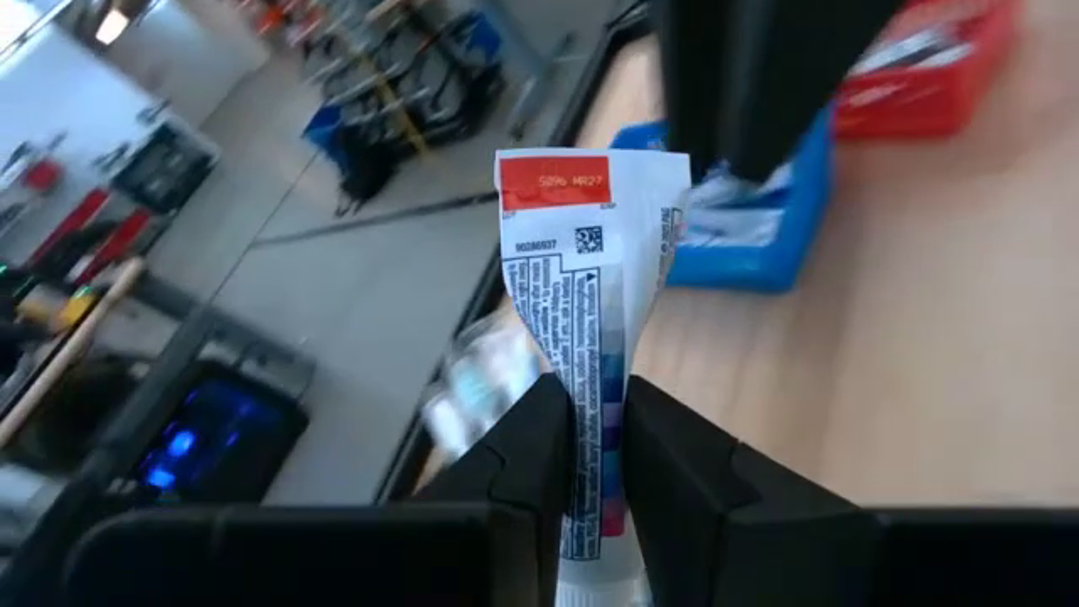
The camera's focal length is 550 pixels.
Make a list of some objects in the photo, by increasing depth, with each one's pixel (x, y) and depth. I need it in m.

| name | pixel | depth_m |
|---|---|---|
| blue plastic bin | [774, 267] | 0.286 |
| red plastic bin | [892, 102] | 0.300 |
| clear plastic package | [493, 361] | 0.319 |
| black device with blue light | [228, 435] | 2.226 |
| blue plastic bin | [481, 36] | 3.202 |
| blue plastic bin | [324, 122] | 3.709 |

